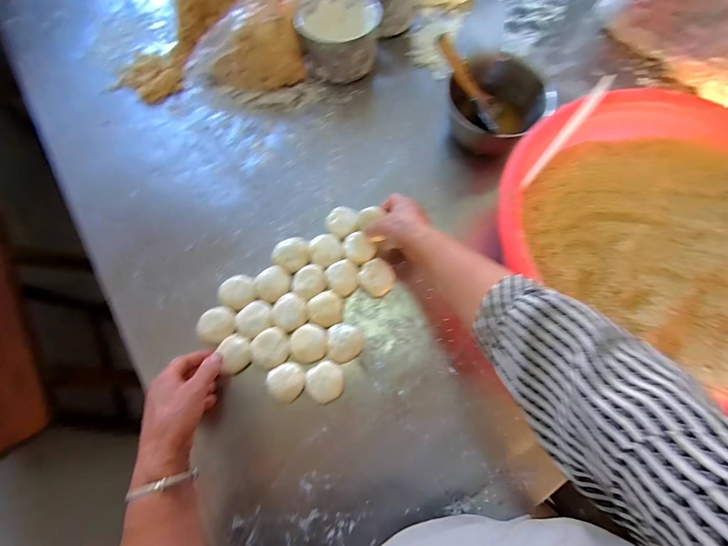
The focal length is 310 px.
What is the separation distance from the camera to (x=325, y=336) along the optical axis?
46.5 cm

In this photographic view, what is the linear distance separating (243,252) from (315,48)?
400 mm

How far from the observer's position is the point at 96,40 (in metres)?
0.702

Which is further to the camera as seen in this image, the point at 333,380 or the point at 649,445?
the point at 333,380

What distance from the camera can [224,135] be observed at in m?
0.597

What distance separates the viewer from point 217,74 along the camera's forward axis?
0.603 meters

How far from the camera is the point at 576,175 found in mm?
450

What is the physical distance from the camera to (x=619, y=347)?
0.802 ft

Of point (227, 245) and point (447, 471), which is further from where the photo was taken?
point (227, 245)

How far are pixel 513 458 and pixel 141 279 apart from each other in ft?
2.035

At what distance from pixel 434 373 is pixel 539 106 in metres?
0.481

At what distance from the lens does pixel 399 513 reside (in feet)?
1.329

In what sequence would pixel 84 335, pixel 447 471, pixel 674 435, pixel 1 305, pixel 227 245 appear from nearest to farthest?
pixel 674 435
pixel 447 471
pixel 227 245
pixel 1 305
pixel 84 335

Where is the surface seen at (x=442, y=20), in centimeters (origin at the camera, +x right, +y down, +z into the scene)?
(17.6, -56.7, 69.1)

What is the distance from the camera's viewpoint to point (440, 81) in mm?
621

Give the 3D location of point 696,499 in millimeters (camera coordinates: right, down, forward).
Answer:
(173, 118, 159)

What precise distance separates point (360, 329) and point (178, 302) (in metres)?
0.295

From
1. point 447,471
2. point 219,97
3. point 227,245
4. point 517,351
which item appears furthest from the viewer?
point 219,97

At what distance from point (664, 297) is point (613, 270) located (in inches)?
2.60

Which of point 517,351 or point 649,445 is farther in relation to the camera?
point 517,351

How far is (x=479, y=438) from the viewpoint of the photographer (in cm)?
43.4

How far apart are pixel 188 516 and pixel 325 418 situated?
182 mm

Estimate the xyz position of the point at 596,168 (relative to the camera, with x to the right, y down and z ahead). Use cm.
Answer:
(34.4, -15.5, 45.6)
